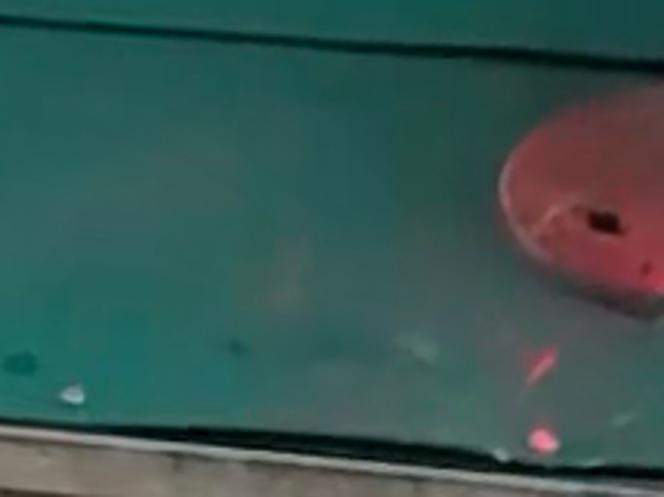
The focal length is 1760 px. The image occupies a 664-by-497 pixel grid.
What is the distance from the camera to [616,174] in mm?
551

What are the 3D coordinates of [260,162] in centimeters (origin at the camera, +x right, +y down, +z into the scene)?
(-2.7, -3.3, 66.1)

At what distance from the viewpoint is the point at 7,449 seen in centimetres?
47.0

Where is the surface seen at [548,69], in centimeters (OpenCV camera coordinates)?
(7.9, -6.5, 63.8)

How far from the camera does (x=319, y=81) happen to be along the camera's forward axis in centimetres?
64.5

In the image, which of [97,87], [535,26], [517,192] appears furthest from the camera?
[535,26]

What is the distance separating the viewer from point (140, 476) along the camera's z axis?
473 mm

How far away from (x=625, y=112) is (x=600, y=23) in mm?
192

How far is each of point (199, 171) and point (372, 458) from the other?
209 millimetres

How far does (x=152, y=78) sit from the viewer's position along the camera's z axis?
654 millimetres

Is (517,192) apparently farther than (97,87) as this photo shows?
No

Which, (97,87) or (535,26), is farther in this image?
(535,26)

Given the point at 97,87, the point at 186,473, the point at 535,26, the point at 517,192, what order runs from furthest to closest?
1. the point at 535,26
2. the point at 97,87
3. the point at 517,192
4. the point at 186,473

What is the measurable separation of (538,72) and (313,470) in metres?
0.22

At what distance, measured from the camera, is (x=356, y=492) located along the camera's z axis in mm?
469

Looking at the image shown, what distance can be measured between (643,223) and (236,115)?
7.09 inches

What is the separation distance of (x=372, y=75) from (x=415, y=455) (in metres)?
0.22

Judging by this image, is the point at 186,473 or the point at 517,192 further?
the point at 517,192

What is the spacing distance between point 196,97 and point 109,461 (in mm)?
216

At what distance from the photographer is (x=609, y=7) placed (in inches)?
30.21

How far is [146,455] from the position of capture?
0.47 metres

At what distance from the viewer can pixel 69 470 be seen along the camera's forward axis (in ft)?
1.56

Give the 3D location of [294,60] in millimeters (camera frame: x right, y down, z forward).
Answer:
(-14, -70, 648)
